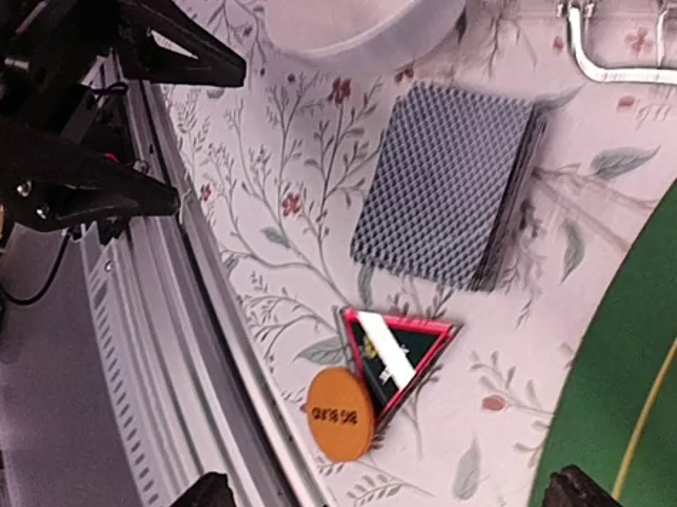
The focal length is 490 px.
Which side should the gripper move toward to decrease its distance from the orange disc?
Left.
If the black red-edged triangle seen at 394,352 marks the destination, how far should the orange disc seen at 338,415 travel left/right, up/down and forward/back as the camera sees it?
2.7 cm to the right, 3.2 cm up and 0.1 cm back.
